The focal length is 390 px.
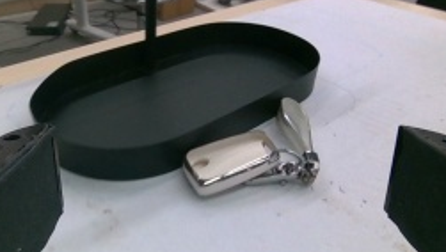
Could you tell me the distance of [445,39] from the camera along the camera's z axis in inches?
21.78

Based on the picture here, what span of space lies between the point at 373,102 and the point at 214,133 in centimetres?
18.6

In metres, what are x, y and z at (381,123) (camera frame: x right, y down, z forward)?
(0.141, -0.002, 0.363)

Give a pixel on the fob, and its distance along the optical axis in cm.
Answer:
(229,164), 27.0 cm

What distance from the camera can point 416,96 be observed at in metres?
0.412

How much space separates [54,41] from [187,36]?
1.907 metres

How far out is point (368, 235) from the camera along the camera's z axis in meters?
0.252

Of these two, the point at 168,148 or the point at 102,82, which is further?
the point at 102,82

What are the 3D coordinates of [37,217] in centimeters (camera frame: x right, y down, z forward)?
(-4.0, 2.0, 8.0)

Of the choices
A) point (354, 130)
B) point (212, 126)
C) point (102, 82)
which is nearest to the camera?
point (212, 126)

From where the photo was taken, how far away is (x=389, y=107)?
1.276 ft

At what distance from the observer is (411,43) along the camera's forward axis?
53.8 cm

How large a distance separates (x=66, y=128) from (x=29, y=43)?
200.7 centimetres

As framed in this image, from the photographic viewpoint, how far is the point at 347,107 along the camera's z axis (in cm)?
38.3

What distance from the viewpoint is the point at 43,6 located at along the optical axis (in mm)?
2243

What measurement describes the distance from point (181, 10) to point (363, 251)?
2.268 metres

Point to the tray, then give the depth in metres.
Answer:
[102,123], 0.326 metres

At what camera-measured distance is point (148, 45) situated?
1.292ft

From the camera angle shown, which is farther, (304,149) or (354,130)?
(354,130)
